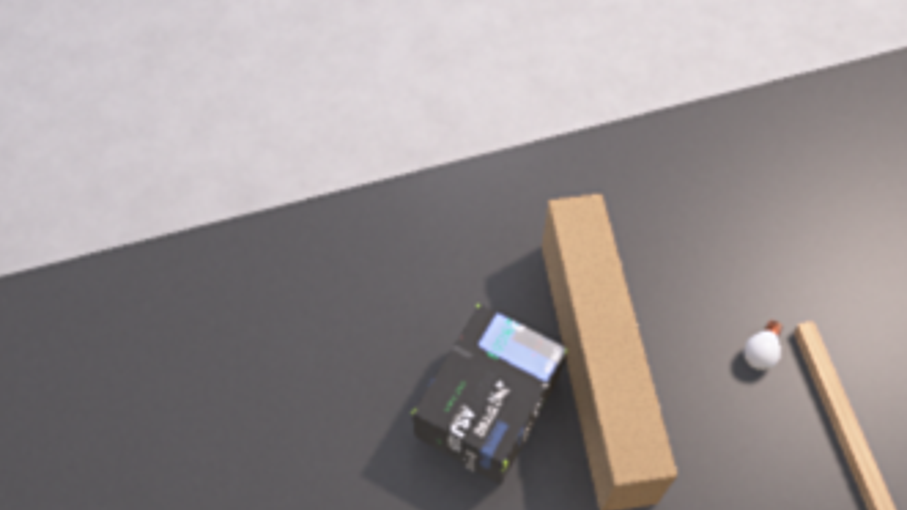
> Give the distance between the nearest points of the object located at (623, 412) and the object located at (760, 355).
0.09 meters
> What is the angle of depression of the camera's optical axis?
61 deg
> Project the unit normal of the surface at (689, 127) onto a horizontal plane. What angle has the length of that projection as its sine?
0 deg
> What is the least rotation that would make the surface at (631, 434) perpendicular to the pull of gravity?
0 deg
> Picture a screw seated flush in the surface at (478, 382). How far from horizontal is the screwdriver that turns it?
90 deg
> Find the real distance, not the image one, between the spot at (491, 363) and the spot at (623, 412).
0.10 meters
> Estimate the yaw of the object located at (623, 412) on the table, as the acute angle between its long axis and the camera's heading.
8 deg
